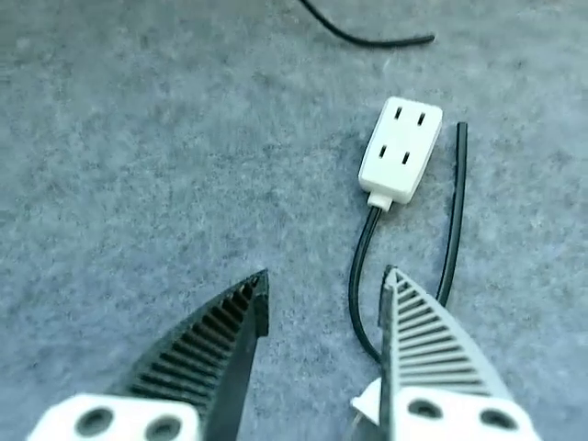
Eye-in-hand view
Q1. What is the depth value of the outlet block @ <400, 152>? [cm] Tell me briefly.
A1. Estimated at 20.7 cm.

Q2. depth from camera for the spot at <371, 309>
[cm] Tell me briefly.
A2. Looks like 20.4 cm.

